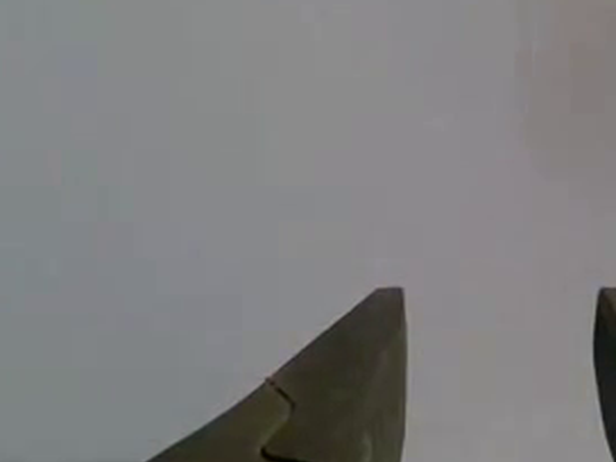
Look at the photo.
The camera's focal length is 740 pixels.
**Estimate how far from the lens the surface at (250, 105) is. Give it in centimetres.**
27.7cm

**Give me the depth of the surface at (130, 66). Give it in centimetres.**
28.4cm

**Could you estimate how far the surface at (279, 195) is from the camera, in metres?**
0.259m

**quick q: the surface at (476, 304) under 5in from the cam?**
no

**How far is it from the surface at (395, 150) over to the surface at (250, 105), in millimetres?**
56mm

